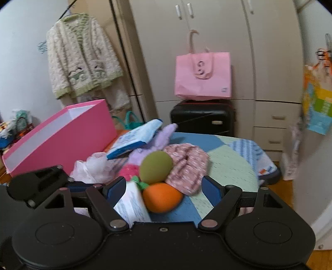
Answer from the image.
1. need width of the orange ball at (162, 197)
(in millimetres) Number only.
45
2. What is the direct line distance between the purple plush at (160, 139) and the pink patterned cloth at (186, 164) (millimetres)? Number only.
86
